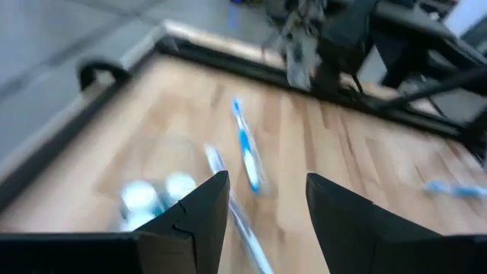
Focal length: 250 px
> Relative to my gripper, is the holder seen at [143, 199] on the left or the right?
left
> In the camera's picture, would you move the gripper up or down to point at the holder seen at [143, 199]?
down
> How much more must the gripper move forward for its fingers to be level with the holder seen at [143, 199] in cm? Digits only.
5.6
